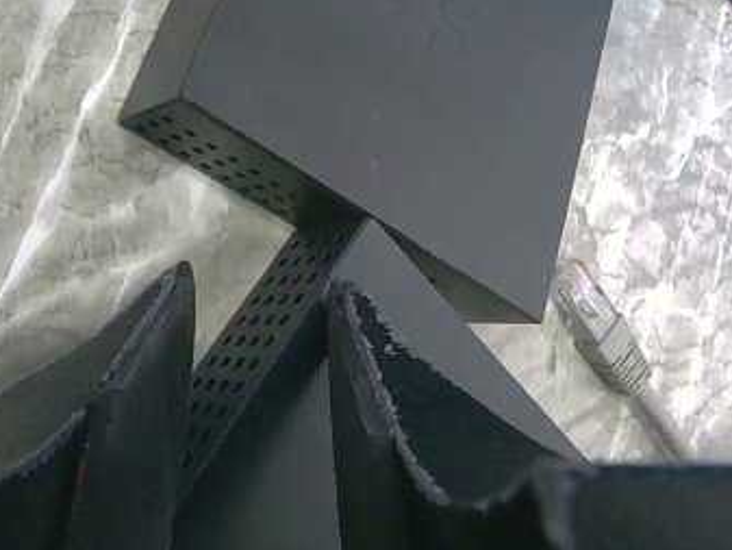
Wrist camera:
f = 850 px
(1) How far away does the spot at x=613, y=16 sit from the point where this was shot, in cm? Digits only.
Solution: 26.4
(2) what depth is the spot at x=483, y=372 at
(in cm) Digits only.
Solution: 18.0
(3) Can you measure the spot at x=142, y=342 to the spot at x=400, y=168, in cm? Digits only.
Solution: 7.7
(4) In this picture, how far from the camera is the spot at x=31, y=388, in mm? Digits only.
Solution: 93
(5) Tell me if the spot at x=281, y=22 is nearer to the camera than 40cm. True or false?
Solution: True
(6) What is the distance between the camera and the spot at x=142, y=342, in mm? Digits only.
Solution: 108
